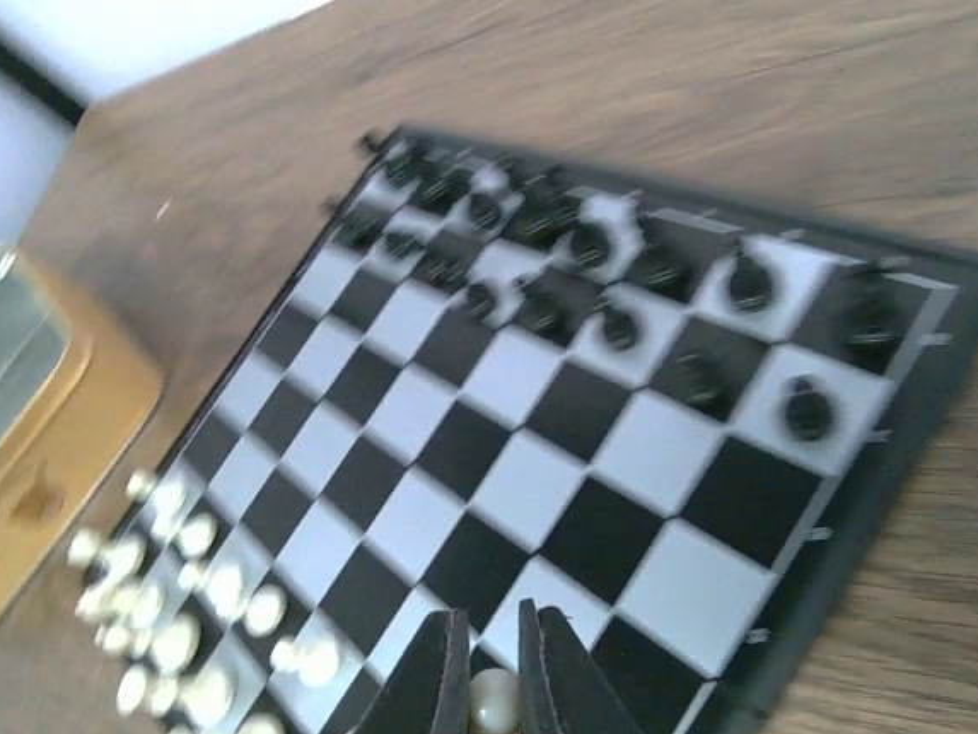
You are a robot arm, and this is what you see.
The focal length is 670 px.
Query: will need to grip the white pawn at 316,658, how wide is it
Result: The white pawn at 316,658: about 0.6in.
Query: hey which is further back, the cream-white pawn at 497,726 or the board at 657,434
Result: It would be the board.
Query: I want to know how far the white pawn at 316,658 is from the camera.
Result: The white pawn at 316,658 sits about 9.1in away.
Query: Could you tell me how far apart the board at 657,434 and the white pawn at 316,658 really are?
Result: Roughly 5.5in.
